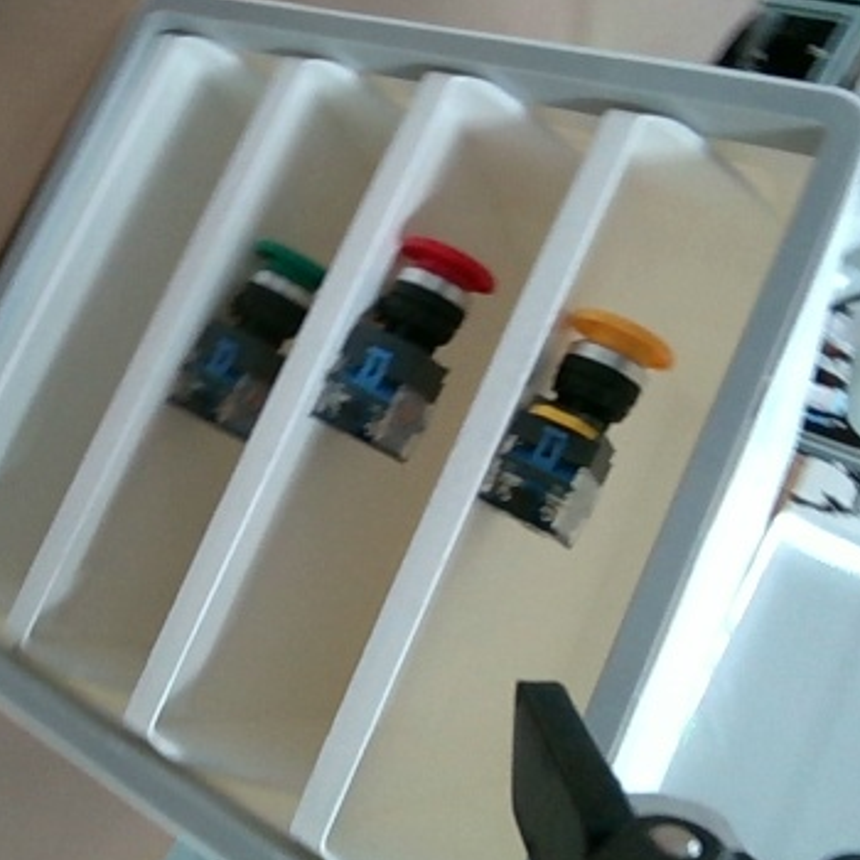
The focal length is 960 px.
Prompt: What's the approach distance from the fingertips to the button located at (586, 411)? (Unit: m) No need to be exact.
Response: 0.16m.

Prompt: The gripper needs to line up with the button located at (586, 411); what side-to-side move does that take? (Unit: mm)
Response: Right by 109mm.

